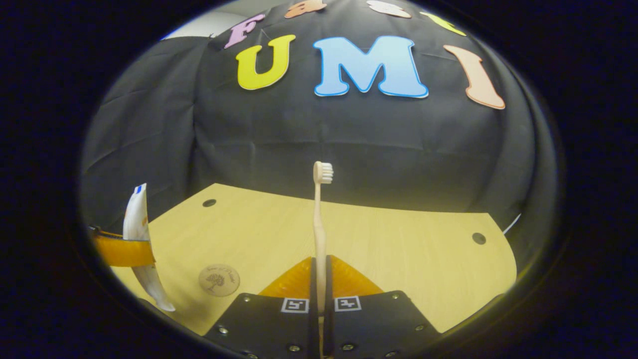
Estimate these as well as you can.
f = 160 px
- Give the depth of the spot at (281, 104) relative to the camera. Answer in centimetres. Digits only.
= 52.9
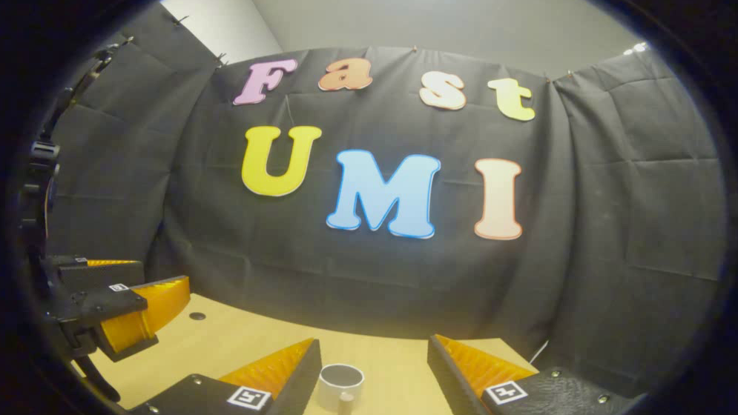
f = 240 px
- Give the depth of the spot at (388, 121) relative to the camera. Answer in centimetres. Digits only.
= 86.2
